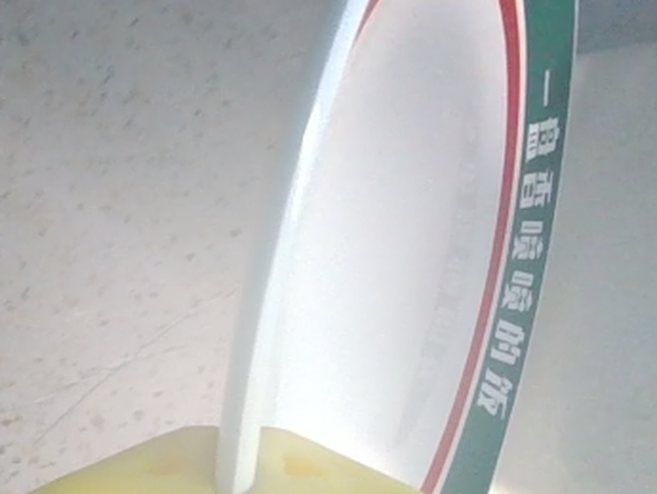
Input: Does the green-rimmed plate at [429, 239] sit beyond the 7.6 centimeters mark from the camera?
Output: yes
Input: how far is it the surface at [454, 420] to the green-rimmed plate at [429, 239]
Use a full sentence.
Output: The green-rimmed plate at [429, 239] lies at a distance from the surface at [454, 420] of about 5 centimeters.
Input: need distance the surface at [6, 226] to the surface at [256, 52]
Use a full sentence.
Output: A straight line from the surface at [6, 226] to the surface at [256, 52] would be 10 centimeters long.
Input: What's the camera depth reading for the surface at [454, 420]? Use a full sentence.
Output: The camera is separated from the surface at [454, 420] by 20 centimeters.
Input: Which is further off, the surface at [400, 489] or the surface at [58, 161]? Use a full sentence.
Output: In this photo, of the surface at [400, 489] and the surface at [58, 161], the more distant one is the surface at [58, 161].
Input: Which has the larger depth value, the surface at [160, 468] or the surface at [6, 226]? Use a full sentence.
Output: Between the surface at [6, 226] and the surface at [160, 468], the one that lies farther from the camera is the surface at [6, 226].
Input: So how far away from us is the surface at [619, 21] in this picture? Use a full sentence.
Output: The surface at [619, 21] lies at roughly 39 centimeters from the camera.
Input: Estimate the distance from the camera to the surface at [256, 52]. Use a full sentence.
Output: Along the camera's viewing axis, the surface at [256, 52] is 25 centimeters out.
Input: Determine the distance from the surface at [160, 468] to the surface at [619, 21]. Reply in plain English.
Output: Straight-line distance, the surface at [160, 468] to the surface at [619, 21]: 38 centimeters.
